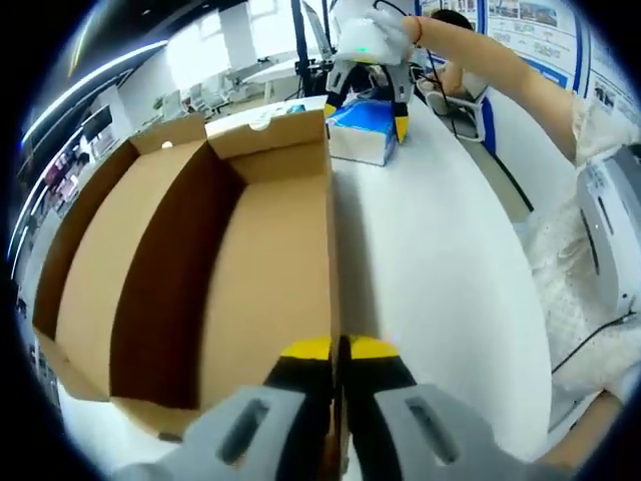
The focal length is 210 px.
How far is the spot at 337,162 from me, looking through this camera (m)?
0.289 m or so.
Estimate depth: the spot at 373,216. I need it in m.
About 0.221 m.
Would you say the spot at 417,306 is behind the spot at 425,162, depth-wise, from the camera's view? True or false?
False.
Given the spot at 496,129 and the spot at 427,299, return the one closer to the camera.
The spot at 427,299 is closest.
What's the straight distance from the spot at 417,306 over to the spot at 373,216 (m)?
Looks like 0.104 m.
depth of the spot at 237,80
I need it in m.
About 2.770 m.
